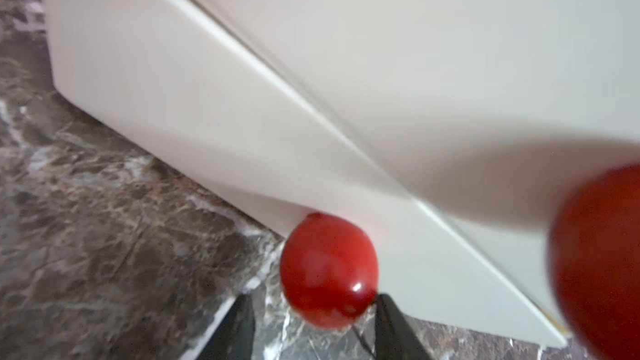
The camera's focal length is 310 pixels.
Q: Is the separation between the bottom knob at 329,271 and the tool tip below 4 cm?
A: yes
